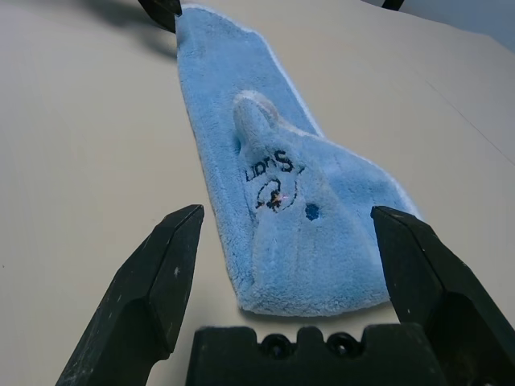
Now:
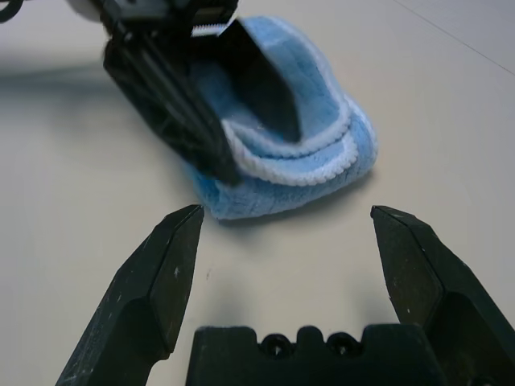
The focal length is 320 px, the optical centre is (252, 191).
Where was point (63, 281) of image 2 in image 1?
[53, 347]
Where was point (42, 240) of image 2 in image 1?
[45, 288]
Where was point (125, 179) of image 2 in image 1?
hidden
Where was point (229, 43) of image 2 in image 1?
moved
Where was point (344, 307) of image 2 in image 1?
out of view
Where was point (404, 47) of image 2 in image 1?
[457, 156]
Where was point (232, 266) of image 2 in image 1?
hidden
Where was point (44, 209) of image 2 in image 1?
[59, 249]
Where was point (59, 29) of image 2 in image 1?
[130, 56]
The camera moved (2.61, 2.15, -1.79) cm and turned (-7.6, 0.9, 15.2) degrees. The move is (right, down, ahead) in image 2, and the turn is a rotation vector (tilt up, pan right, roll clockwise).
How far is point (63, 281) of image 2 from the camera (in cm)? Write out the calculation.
Match in image 1: (53, 347)
Lens distortion: small
Without the rotation = (53, 347) rotated by (7.6, -0.9, -15.2) degrees = (99, 343)
Parallax in y = 343 - 281 = 62 px
Pixels from centre = 343 - 191 = 152 px
Depth = (focal length * move down - pixels from centre * move ahead) / parallax = (320 * 2.15 - 152 * (-1.79)) / 62 = (688 - (-272.08)) / 62 = 960.08 / 62 = 15.5 cm
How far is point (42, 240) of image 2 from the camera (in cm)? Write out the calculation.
Match in image 1: (45, 288)
Lens distortion: small
Without the rotation = (45, 288) rotated by (7.6, -0.9, -15.2) degrees = (73, 294)
Parallax in y = 294 - 240 = 54 px
Pixels from centre = 294 - 191 = 103 px
Depth = (focal length * move down - pixels from centre * move ahead) / parallax = (320 * 2.15 - 103 * (-1.79)) / 54 = (688 - (-184.37)) / 54 = 872.37 / 54 = 16.2 cm
